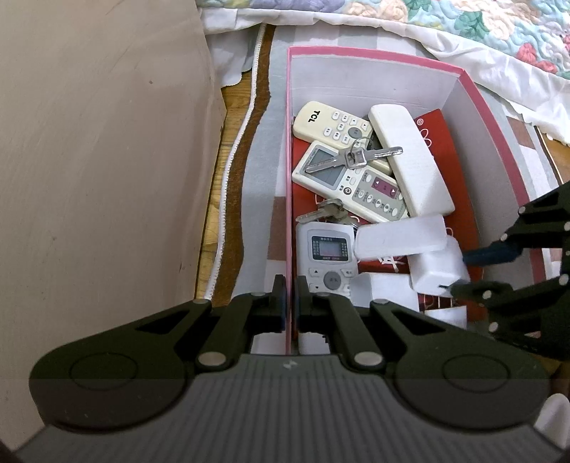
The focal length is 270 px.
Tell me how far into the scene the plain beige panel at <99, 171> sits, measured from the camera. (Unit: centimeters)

11.3 centimeters

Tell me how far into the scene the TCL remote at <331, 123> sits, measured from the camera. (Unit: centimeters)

27.9 centimeters

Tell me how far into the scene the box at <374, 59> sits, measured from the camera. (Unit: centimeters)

22.9 centimeters

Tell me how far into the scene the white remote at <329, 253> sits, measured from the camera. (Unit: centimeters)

22.8 centimeters

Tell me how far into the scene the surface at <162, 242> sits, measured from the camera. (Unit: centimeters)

18.9 centimeters

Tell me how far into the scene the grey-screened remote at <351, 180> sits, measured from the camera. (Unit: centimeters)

25.3 centimeters

